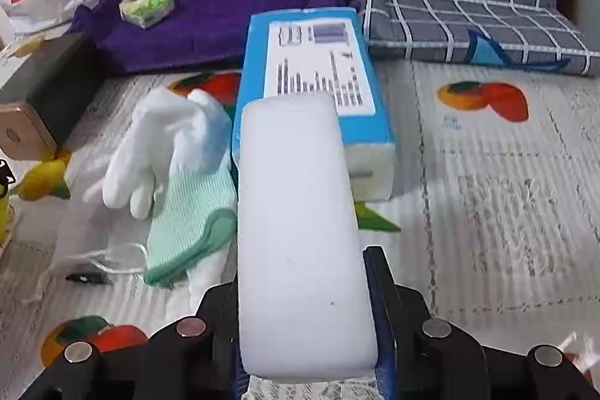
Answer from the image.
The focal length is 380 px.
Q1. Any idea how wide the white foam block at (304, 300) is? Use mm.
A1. about 29 millimeters

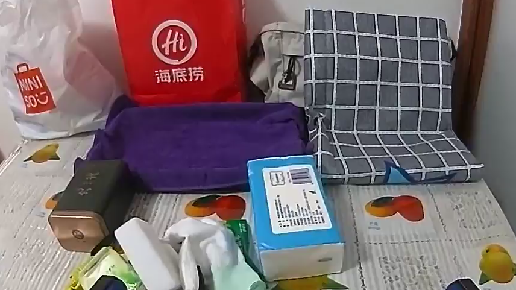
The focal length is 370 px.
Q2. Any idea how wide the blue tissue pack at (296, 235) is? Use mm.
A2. about 88 millimeters

